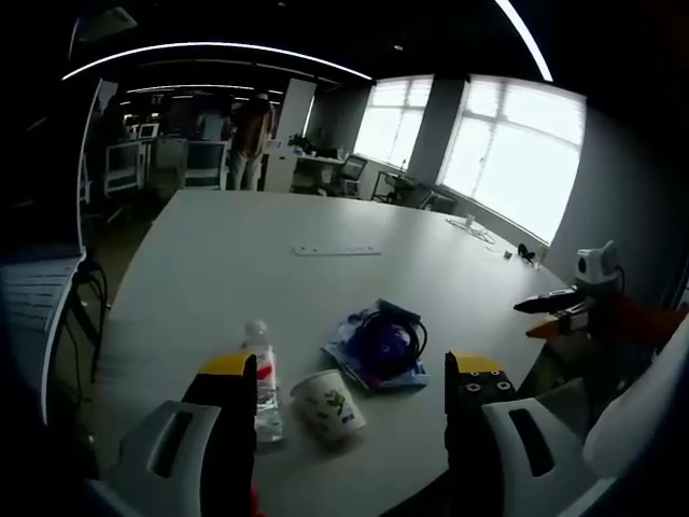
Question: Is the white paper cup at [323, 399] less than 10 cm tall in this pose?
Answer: Yes

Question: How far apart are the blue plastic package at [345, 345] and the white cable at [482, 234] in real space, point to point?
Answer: 161.5 cm or so.

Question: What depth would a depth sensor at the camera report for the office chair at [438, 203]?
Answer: Around 247.0 cm.

